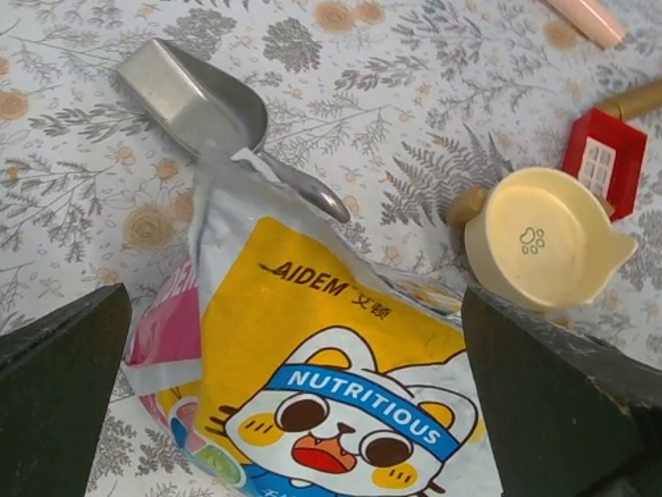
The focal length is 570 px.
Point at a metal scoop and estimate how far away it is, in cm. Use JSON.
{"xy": [206, 109], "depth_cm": 51.5}
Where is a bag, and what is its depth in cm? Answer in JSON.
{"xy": [316, 406], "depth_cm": 26.4}
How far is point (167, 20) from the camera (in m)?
0.54
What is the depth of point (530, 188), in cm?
52.4
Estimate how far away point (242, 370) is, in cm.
24.6
